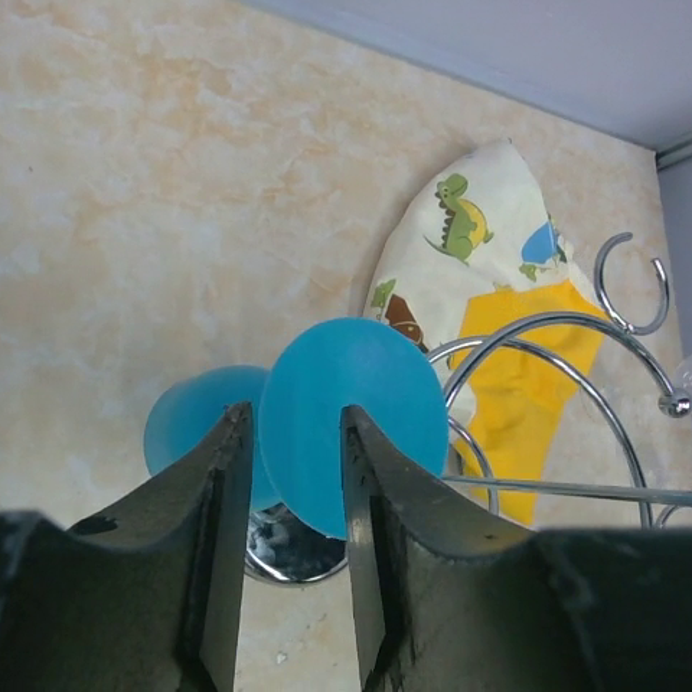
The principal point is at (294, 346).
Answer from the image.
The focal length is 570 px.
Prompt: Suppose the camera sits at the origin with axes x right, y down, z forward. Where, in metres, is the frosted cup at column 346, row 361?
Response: (0.018, 0.005, 0.191)

